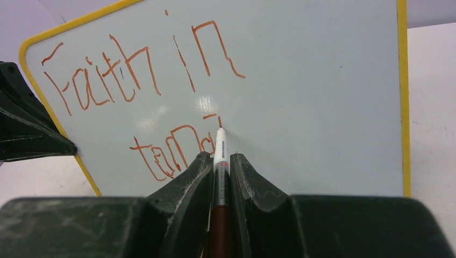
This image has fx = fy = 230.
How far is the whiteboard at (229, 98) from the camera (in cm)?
22.6
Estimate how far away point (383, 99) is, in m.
0.203
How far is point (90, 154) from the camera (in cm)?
26.9
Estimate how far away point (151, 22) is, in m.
0.205
